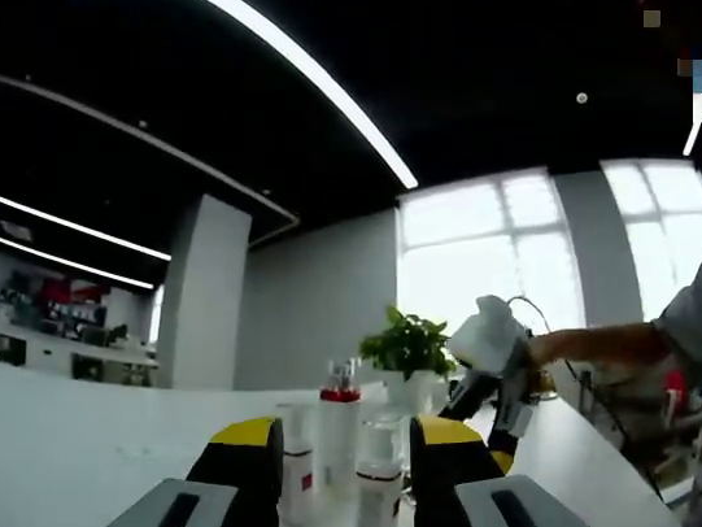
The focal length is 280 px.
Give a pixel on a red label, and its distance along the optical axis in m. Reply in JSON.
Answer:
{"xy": [306, 479], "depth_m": 0.177}

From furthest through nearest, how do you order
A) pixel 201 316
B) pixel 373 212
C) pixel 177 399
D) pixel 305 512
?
pixel 373 212 → pixel 201 316 → pixel 177 399 → pixel 305 512

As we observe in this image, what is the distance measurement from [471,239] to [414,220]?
66.0cm

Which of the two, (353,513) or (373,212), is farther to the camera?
(373,212)

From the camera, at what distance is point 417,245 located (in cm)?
273.3

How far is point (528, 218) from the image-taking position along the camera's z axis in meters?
2.172

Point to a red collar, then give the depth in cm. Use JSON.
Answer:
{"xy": [339, 395], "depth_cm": 26.5}

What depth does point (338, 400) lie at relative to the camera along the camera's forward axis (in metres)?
0.260

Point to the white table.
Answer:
(55,445)

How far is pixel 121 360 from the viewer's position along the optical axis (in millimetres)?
1564

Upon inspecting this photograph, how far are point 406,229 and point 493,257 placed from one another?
3.176 feet

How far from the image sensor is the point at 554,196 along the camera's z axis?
6.742 ft

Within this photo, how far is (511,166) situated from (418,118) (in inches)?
42.02

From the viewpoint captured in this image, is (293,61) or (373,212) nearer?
(293,61)

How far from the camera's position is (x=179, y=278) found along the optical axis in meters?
2.431

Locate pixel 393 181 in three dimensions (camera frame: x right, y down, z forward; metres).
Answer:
(0.470, -0.909, 2.912)

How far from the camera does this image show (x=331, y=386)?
0.275 m

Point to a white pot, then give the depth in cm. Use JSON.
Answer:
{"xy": [410, 390], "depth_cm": 83.6}

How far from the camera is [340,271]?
3068mm

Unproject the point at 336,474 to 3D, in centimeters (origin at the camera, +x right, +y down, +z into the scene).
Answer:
(-1.3, 21.8, 22.5)

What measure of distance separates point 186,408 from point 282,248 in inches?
128.20
